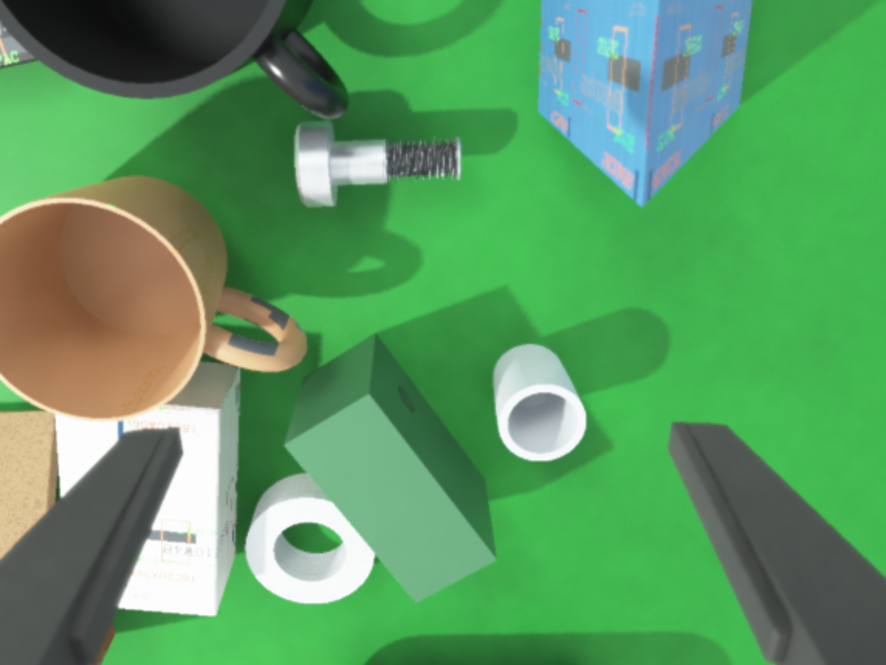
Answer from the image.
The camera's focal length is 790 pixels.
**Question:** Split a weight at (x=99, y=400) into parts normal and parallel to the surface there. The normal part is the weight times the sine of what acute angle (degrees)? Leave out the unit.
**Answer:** 5

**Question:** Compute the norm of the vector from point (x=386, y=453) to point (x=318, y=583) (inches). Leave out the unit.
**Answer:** 3.9

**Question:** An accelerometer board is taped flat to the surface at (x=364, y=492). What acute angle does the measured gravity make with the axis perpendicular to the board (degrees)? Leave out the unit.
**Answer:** 0

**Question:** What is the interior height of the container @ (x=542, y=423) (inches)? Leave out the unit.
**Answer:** 1.4

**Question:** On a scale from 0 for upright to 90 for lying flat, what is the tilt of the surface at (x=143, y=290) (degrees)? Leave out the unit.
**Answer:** 90

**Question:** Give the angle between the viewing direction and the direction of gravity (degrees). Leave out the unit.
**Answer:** 23

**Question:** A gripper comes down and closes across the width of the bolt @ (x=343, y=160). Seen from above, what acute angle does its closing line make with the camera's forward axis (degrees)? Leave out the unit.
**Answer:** 1

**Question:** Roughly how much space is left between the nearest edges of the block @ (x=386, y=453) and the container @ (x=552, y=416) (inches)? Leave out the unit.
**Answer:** 1.0

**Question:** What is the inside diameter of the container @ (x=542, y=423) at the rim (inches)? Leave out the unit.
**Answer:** 1.0

